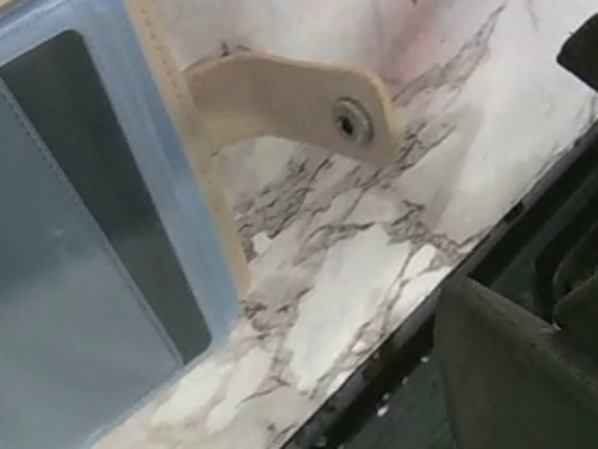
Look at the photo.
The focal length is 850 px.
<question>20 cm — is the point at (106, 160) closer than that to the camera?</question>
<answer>yep</answer>
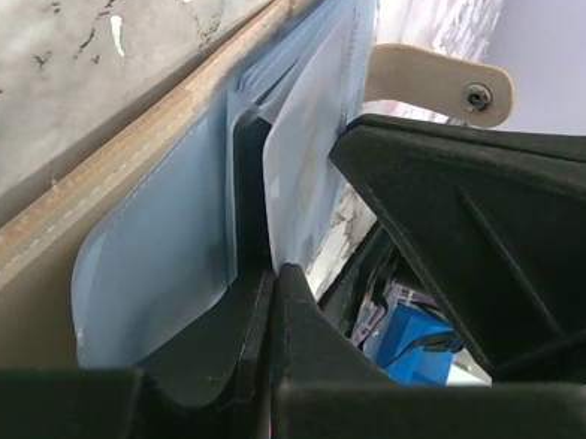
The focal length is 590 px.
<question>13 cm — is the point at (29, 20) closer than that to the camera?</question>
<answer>yep</answer>
